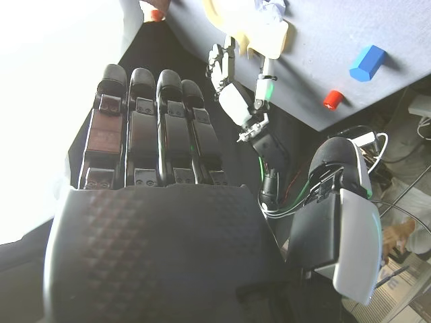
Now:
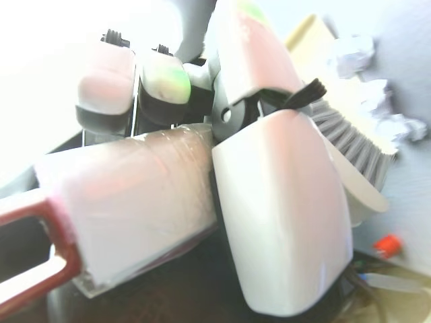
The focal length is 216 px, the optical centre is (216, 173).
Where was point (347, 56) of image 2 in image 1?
out of view
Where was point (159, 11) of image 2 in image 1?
out of view
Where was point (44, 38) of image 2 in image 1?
[32, 51]
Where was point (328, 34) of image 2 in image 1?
out of view
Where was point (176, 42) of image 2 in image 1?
[122, 16]
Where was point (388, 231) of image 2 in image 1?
[327, 87]
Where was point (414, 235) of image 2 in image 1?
[337, 76]
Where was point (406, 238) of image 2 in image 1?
[337, 83]
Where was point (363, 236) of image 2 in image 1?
[322, 106]
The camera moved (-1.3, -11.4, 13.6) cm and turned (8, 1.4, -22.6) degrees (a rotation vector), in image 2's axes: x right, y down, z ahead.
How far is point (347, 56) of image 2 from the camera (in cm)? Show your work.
Same point in image 1: out of view, so can't triangulate
Depth ≈ 20.5 cm
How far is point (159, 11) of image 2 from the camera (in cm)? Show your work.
Same point in image 1: out of view, so can't triangulate
Depth ≈ 34.6 cm
